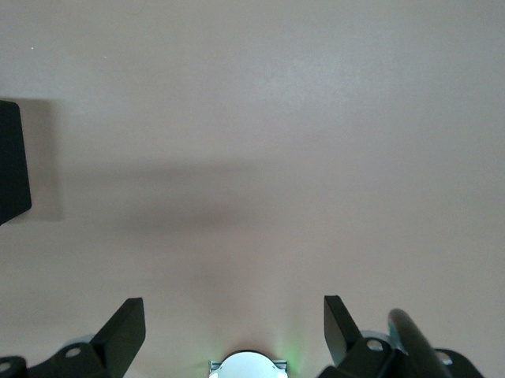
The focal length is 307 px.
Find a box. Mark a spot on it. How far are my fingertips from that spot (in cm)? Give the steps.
Where the fingertips would meet: pixel (234, 301), depth ≈ 16.4 cm
Box: pixel (12, 161), depth ≈ 57.2 cm
Forward = object depth − fingertip depth = 57.2 − 16.4 = 40.8 cm
Right of the fingertips ≈ -44.7 cm
Down from the fingertips ≈ -11.4 cm
Distance = √(forward² + right² + down²) = √(40.8² + (-44.7)² + (-11.4)²) = 61.6 cm
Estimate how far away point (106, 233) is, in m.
0.664
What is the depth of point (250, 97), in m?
0.585
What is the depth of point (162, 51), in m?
0.569
